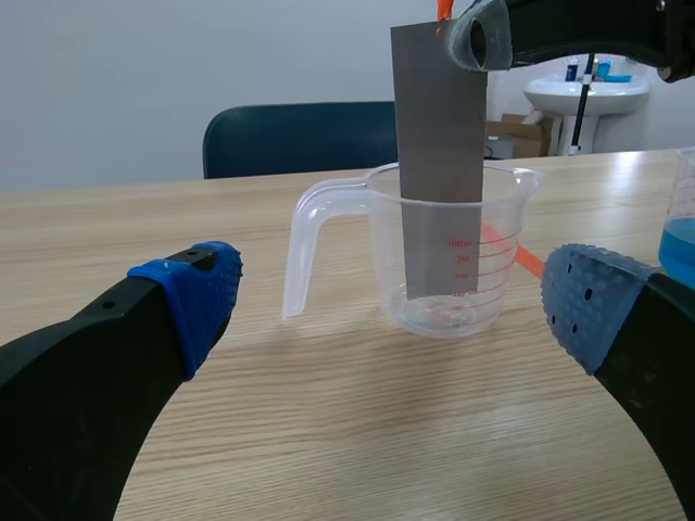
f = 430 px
Which is at a greater distance from the camera, the point at (255, 328) or the metal plate at (439, 164)?
the point at (255, 328)
how much behind the point at (591, 186) is the point at (27, 172)
Measure in mm.
about 322 mm
How far away does the point at (317, 153) sit from the point where this was shot in mm?
about 740 mm
Tell which is farther away: the point at (430, 345) or the point at (485, 208).
the point at (430, 345)
What's the camera depth reading for the point at (662, 380) in mm?
about 80 mm
Can you estimate how far the point at (485, 208) is from the metal plate at (439, 164) in mm?
about 32 mm
Distance of the point at (662, 380) relative to the point at (430, 345) in mm?
about 166 mm
